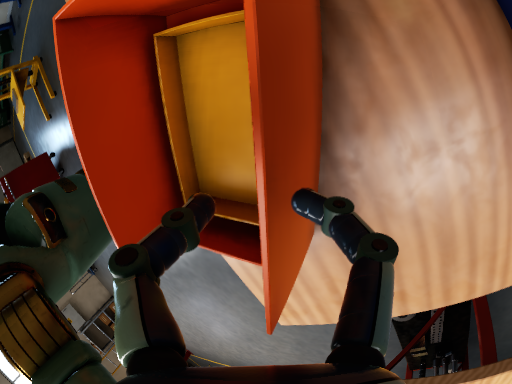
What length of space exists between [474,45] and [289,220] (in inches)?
7.34

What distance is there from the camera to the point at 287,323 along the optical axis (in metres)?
0.357

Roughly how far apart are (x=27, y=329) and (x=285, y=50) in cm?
31.2

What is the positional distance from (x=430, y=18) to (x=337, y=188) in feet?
0.536

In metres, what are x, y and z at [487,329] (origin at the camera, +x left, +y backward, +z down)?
(-0.917, -0.522, 0.545)

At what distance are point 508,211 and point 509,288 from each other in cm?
185.4

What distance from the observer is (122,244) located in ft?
0.635

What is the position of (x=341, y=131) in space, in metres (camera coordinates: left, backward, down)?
(-0.068, -0.181, -0.048)

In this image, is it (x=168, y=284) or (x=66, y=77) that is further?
(x=168, y=284)

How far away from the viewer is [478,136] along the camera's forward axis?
12.8cm

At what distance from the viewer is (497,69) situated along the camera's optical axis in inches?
3.78

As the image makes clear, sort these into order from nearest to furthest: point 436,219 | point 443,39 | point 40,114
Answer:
point 443,39, point 436,219, point 40,114

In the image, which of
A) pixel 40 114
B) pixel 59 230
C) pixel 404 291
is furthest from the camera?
pixel 40 114

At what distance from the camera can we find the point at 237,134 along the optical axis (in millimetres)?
214

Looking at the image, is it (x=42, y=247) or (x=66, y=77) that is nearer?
(x=66, y=77)

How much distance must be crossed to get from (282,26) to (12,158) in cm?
733.7

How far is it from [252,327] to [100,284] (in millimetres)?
4813

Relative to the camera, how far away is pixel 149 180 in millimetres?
216

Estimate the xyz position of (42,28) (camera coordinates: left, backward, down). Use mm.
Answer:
(2518, -1557, -1928)

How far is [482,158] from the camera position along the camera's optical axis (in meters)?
0.133

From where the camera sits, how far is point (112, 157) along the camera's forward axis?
0.565ft

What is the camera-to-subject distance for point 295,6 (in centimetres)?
8.9

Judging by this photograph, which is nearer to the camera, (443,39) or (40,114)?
(443,39)
